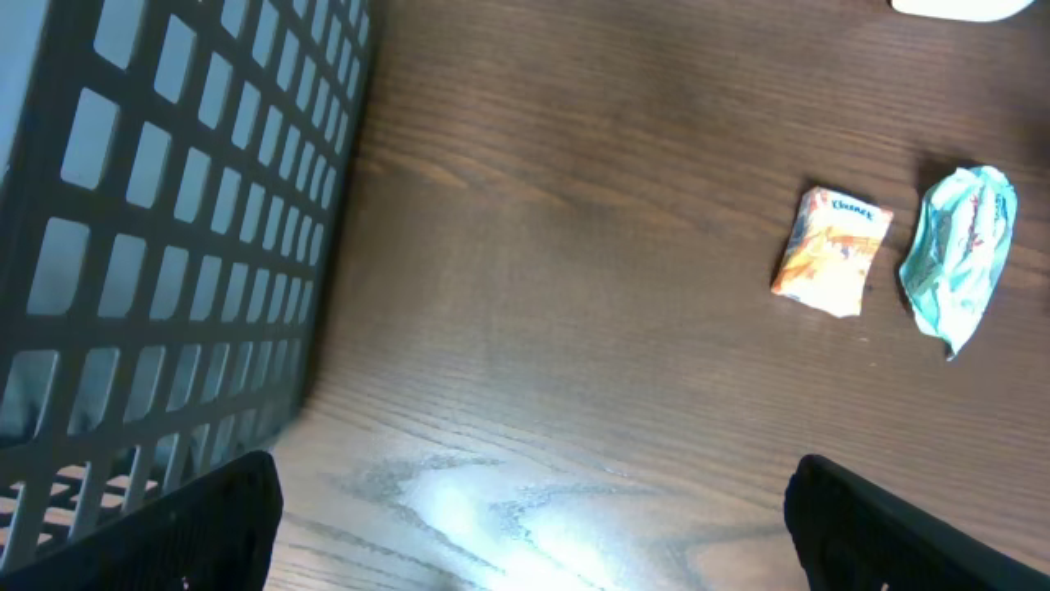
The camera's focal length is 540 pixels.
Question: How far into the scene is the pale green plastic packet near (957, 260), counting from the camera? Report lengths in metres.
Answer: 0.330 metres

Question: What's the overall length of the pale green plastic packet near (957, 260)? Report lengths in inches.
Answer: 4.5 inches

